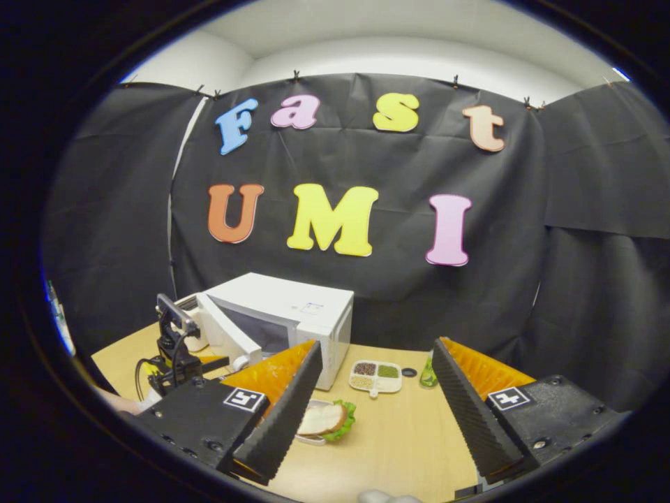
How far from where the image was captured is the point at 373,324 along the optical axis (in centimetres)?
86.8

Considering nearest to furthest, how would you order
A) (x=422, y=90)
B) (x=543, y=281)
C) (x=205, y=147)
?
(x=543, y=281) < (x=422, y=90) < (x=205, y=147)

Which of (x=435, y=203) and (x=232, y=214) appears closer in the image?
(x=435, y=203)

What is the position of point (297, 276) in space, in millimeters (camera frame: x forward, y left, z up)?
(945, 162, -119)

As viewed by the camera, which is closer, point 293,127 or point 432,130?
point 432,130

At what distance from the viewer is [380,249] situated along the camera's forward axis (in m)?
0.84

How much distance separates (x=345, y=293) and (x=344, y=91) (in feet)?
3.29

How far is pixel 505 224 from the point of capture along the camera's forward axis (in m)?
0.66

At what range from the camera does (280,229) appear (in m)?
0.92

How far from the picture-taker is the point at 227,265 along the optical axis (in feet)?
3.11

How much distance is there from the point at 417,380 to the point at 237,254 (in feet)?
2.92

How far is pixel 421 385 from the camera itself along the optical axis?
0.50 meters

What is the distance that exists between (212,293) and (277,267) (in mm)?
373

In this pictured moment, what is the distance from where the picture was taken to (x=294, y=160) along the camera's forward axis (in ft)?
2.92

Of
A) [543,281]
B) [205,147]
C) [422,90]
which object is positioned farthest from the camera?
[205,147]

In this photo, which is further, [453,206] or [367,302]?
[367,302]

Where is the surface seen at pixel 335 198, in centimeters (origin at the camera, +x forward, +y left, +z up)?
(88.6, 0.3, 24.2)

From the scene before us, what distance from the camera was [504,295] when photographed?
67.7 cm

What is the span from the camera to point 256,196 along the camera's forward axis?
2.954 feet

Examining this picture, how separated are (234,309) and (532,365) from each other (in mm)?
1100

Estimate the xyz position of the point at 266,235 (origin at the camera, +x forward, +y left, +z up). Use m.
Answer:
(0.919, 0.294, 0.079)

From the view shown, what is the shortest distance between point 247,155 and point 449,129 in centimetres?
87.9

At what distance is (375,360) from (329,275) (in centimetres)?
42.2
